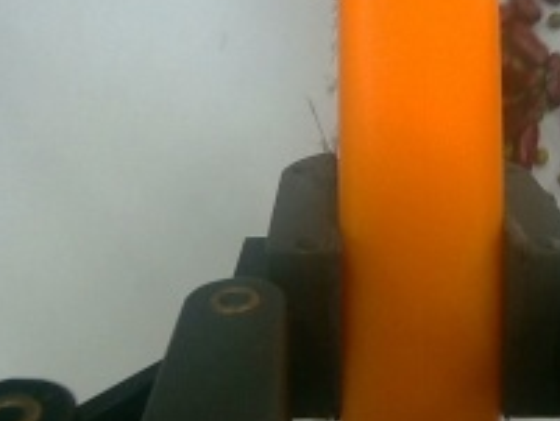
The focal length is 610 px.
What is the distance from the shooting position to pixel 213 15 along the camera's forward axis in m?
0.21

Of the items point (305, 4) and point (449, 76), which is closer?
point (449, 76)

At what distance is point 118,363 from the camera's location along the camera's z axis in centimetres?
20.4

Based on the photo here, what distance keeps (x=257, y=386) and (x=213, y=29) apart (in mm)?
174

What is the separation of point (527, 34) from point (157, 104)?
4.89 inches

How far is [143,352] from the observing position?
0.20 metres

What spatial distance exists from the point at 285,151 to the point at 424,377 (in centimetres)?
12.7

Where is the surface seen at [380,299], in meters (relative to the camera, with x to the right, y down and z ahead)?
(0.014, 0.012, 0.080)

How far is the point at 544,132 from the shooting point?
173 millimetres

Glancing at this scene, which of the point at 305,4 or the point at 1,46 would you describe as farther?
the point at 1,46

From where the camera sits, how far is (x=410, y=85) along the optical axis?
80mm

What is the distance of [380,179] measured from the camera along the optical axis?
8.0cm

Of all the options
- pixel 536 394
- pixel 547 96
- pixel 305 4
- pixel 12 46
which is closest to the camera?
pixel 536 394

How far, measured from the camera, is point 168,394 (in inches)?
2.34

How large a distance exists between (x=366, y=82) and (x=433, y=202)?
18 millimetres

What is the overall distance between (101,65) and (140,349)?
10.1 centimetres

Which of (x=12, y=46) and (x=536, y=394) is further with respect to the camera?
(x=12, y=46)

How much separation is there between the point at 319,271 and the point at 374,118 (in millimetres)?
22

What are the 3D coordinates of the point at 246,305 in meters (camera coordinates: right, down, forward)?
(-0.004, 0.011, 0.073)

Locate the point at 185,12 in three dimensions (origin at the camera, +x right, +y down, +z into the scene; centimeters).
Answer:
(-3.2, -6.9, 21.7)

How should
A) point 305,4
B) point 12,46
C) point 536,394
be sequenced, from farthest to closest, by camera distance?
point 12,46
point 305,4
point 536,394

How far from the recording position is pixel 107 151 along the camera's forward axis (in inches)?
8.59

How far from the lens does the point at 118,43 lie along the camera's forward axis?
0.734 ft
